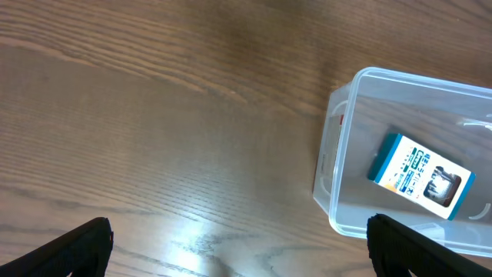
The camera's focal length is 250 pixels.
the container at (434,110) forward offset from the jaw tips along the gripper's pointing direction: 29 cm
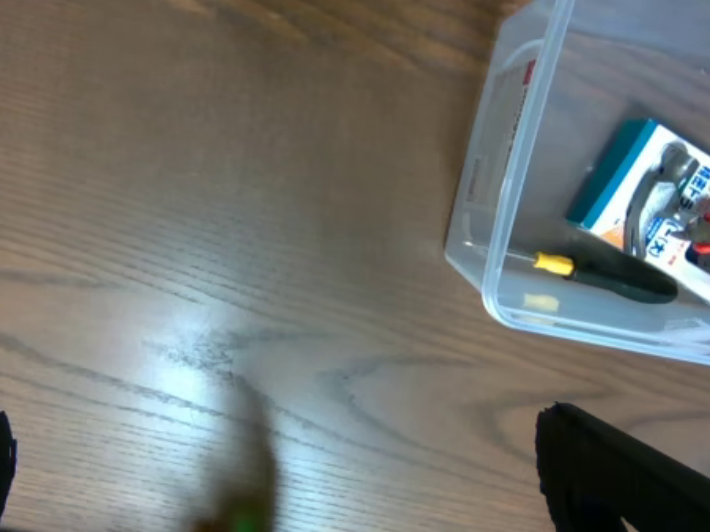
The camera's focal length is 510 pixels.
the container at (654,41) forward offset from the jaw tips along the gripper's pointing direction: 28 cm
